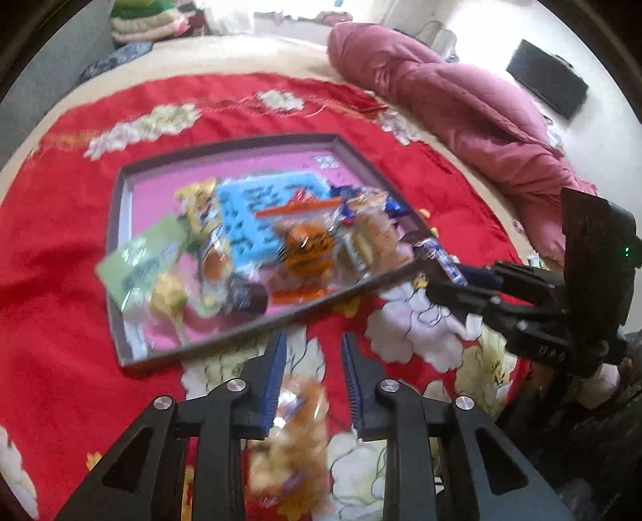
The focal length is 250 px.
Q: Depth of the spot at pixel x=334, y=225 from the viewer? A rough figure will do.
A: Around 7 inches.
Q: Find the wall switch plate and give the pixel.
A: I can't see the wall switch plate here.
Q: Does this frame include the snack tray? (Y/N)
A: Y.
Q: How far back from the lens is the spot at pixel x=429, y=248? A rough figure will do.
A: Close to 6 inches.
